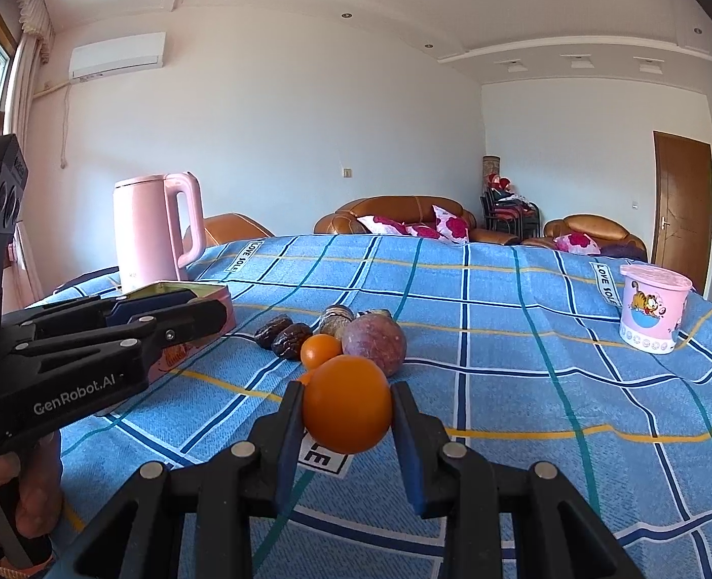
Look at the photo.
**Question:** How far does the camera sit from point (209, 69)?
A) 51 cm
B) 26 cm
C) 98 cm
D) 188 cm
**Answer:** D)

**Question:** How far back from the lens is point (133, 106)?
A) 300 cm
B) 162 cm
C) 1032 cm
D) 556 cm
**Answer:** B)

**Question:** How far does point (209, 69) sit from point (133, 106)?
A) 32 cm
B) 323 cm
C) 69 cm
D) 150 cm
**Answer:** C)

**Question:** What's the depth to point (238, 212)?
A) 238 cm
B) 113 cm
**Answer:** A)

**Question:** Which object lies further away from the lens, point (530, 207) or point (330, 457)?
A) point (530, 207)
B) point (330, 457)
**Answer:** A)

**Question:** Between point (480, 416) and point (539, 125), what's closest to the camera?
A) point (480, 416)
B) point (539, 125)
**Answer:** A)

